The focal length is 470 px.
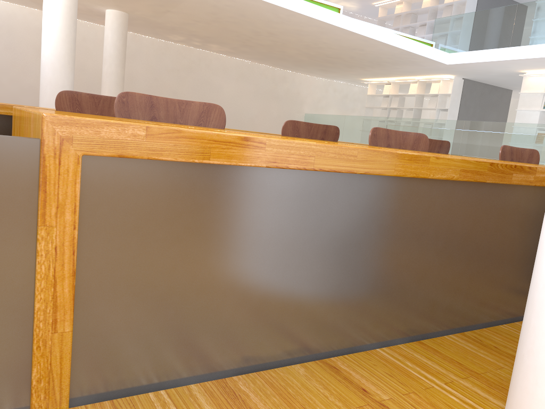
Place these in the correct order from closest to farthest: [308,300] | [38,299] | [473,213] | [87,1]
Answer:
[38,299]
[308,300]
[473,213]
[87,1]

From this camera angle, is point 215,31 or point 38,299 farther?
point 215,31

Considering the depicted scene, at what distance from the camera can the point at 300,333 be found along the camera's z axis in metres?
0.88

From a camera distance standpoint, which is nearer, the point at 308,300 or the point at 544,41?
the point at 308,300

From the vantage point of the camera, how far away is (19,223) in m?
0.61

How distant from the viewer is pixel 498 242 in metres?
1.16

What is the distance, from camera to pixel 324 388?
80cm

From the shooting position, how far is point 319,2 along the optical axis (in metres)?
8.17

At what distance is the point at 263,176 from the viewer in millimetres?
779

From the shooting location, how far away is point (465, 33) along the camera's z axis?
9.20 m

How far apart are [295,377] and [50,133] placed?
558 mm

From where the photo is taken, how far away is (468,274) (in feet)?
3.67

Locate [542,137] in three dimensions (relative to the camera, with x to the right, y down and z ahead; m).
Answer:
(1.83, -0.45, 3.20)

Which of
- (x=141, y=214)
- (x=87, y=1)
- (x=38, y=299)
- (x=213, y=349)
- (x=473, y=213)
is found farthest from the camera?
(x=87, y=1)

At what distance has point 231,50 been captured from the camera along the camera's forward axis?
11.6 metres

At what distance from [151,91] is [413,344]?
11.3 meters

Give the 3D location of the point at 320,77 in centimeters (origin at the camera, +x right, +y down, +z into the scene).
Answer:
(140, -368, 1368)

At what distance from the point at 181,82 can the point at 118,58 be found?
261cm

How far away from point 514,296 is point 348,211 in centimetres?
64

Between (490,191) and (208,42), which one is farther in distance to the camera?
(208,42)

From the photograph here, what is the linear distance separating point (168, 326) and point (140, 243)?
146 millimetres

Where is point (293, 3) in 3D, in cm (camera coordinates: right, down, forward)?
(34, -329, 774)

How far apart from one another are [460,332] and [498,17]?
29.9 feet
